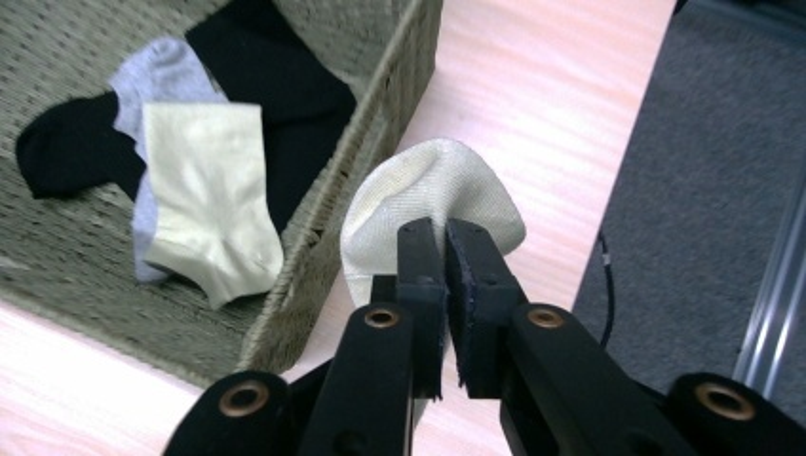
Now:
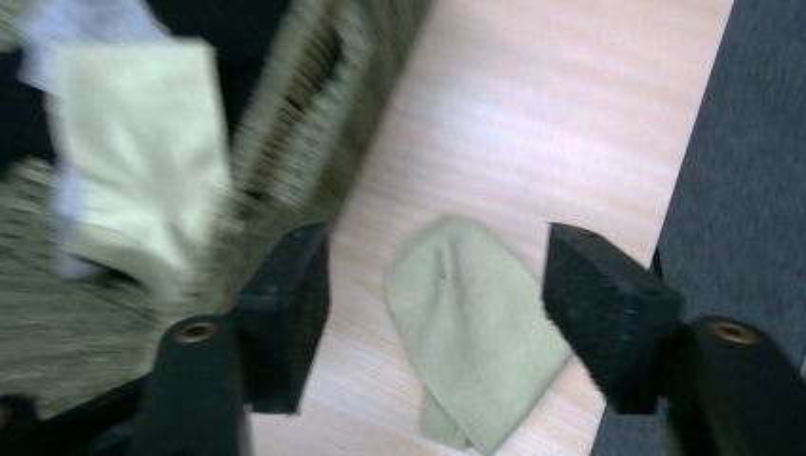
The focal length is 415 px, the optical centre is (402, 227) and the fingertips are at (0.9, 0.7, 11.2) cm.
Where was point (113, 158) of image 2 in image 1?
[183, 190]
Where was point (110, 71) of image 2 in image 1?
[183, 123]
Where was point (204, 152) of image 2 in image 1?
[250, 188]
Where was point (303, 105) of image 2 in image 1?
[348, 173]
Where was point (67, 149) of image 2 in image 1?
[146, 180]
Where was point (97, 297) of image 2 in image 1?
[158, 296]
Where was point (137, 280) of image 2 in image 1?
[197, 284]
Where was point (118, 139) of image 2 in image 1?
[188, 175]
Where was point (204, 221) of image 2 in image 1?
[249, 240]
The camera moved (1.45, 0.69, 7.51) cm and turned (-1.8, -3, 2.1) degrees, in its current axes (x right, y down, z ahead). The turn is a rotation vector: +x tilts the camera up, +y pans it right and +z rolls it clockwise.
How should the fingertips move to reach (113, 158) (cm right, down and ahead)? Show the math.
Match in image 1: (183, 190)
Lens distortion: small
Without the rotation = (183, 190) rotated by (1.8, 3, -2.1) degrees = (208, 185)
Parallax in x = 208 - 113 = 95 px
Pixels from centre = 208 - 402 = -194 px
Depth = (focal length * move right - pixels from centre * move ahead) / parallax = (415 * 1.45 - (-194) * 7.51) / 95 = (601.75 - (-1456.94)) / 95 = 2058.69 / 95 = 21.7 cm
Right of the camera ~ -15.3 cm
Down from the camera ~ -3.7 cm
From the fingertips = (right, down, depth) - fingertips = (-15.3, -3.7, 21.7) - (0.9, 0.7, 11.2) = (-16.2, -4.4, 10.5) cm
Would the fingertips close on that exact spot? no
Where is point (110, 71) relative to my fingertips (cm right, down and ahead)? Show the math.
Match in image 1: (183, 123)
Lens distortion: small
Without the rotation = (183, 123) rotated by (1.8, 3, -2.1) degrees = (205, 120)
Parallax in x = 205 - 110 = 95 px
Pixels from centre = 205 - 402 = -197 px
Depth = (focal length * move right - pixels from centre * move ahead) / parallax = (415 * 1.45 - (-197) * 7.51) / 95 = (601.75 - (-1479.47)) / 95 = 2081.22 / 95 = 21.9 cm
Right of the camera ~ -15.6 cm
Down from the camera ~ -8.3 cm
From the fingertips = (right, down, depth) - fingertips = (-15.6, -8.3, 21.9) - (0.9, 0.7, 11.2) = (-16.5, -9.0, 10.7) cm
Would the fingertips close on that exact spot? no
